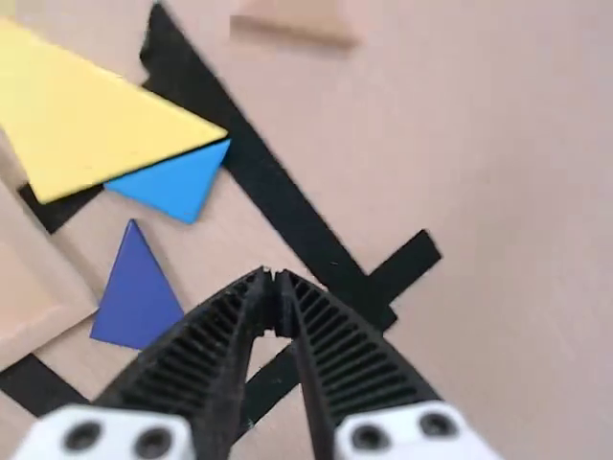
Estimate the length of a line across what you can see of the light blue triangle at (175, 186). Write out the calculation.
True span ~ 2.4 cm
Opposite edges: (166, 160), (188, 222)
Span in the image = sqrt((188 - 166)**2 + (222 - 160)**2) = 66 px
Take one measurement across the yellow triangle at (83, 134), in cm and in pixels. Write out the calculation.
True span ~ 5.0 cm
Opposite edges: (50, 200), (114, 74)
Span in the image = sqrt((114 - 50)**2 + (200 - 74)**2) = 141 px
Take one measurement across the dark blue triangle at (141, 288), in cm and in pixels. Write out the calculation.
True span ~ 2.6 cm
Opposite edges: (109, 278), (177, 301)
Span in the image = sqrt((177 - 109)**2 + (301 - 278)**2) = 72 px
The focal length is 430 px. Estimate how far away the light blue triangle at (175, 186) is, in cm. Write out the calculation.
Depth = focal length * true span / span in the image = 430 * 2.4 / 66 = 15.6 cm
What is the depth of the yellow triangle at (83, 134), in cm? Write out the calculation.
Depth = focal length * true span / span in the image = 430 * 5.0 / 141 = 15.2 cm
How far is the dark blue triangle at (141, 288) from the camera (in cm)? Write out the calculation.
Depth = focal length * true span / span in the image = 430 * 2.6 / 72 = 15.5 cm
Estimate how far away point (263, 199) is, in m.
0.175
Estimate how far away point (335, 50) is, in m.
0.171
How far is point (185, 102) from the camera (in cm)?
16.1
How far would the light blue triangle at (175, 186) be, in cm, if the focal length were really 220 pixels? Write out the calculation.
Depth = focal length * true span / span in the image = 220 * 2.4 / 66 = 8.0 cm
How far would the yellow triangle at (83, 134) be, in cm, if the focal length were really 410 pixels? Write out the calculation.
Depth = focal length * true span / span in the image = 410 * 5.0 / 141 = 14.5 cm
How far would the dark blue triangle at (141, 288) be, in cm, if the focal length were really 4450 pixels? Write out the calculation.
Depth = focal length * true span / span in the image = 4450 * 2.6 / 72 = 160.7 cm
